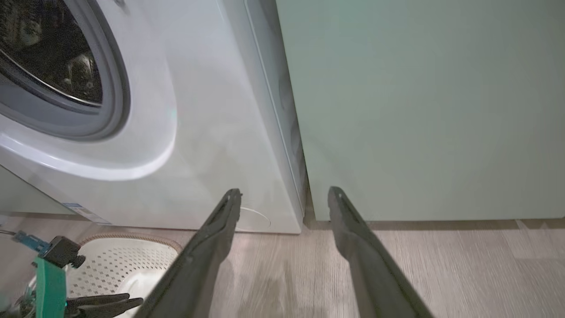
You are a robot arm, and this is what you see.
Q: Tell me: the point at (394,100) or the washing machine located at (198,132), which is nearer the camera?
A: point at (394,100)
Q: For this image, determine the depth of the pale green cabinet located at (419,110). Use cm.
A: 21.5
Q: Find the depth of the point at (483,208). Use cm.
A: 33.1
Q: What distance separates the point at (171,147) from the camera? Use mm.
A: 300
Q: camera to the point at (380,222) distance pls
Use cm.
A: 48.0
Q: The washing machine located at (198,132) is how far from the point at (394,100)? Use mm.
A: 224
